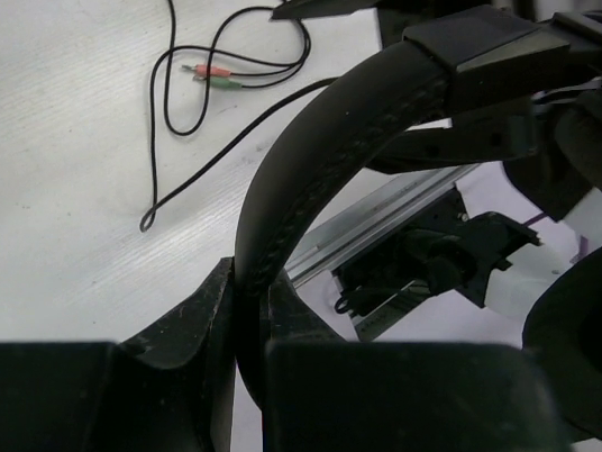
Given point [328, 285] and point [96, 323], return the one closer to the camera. Point [96, 323].
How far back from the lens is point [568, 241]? 70.5 centimeters.
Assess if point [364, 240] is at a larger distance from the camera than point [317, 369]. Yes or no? Yes.
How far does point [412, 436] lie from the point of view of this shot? 3.0 centimeters.
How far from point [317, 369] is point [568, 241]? 78.8 centimeters.
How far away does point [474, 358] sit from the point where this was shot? 3.4 centimeters.
